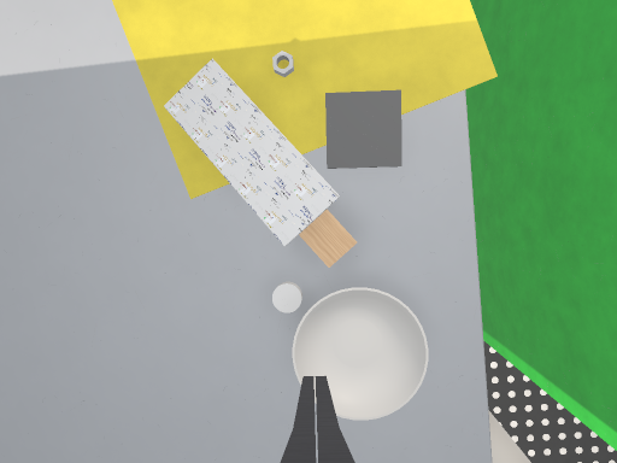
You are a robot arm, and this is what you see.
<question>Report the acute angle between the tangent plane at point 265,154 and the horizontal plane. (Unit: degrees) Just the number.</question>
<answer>11</answer>
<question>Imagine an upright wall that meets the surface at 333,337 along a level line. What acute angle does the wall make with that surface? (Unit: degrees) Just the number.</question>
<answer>88</answer>
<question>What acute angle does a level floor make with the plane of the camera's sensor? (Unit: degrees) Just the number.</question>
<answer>4</answer>
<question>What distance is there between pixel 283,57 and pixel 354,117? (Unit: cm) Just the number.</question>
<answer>12.1</answer>
